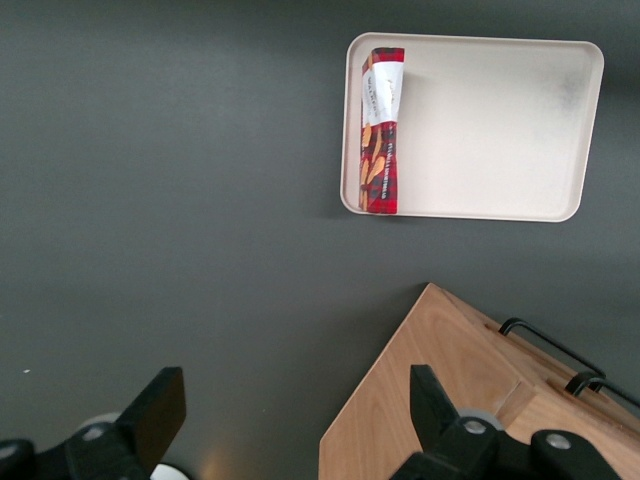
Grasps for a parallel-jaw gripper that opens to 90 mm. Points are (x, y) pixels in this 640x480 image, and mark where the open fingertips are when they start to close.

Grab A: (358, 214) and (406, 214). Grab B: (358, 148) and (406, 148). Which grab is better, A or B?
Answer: B

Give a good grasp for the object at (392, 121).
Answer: [[355, 131], [410, 138]]

